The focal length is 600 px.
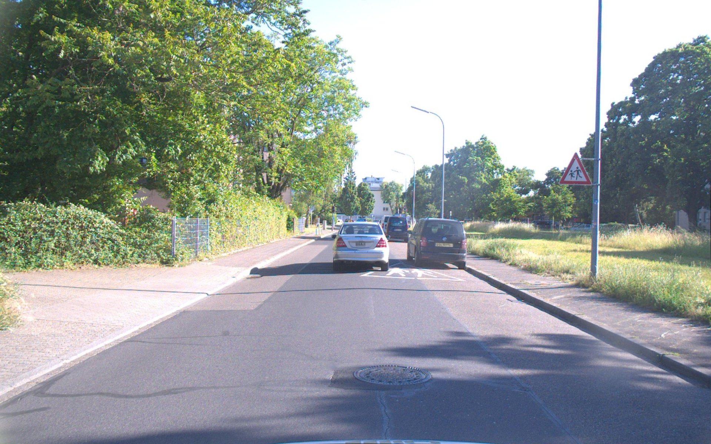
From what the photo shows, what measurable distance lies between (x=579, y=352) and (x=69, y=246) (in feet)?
42.3

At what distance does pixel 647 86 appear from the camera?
4959cm

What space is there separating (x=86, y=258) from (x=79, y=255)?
0.76 feet

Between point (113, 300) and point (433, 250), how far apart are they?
11.2 meters

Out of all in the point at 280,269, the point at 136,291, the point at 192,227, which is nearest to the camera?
the point at 136,291

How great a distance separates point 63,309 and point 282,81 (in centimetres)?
1000

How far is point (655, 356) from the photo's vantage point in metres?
7.54

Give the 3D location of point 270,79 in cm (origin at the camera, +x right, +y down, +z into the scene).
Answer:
(-266, -390, 1755)

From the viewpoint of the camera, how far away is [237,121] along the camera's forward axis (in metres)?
38.5

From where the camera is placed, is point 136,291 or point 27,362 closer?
point 27,362

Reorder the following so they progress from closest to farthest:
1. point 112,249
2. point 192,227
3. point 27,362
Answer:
point 27,362 → point 112,249 → point 192,227

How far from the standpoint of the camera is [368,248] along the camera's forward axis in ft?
55.2

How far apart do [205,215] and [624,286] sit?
14.7 m

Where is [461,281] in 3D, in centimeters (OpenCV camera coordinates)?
(271, 162, 1612)

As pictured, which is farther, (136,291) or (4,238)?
(4,238)

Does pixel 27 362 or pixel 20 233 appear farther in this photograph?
pixel 20 233

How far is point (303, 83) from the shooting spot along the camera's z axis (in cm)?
1711

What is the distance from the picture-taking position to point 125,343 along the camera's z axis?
7908mm

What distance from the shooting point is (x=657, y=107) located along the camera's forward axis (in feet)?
157

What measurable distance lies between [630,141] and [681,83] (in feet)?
18.5

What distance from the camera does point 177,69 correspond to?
13953 mm

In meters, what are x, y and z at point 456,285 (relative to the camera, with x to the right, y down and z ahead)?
(2.38, 1.60, 14.96)

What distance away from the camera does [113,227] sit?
53.0 ft
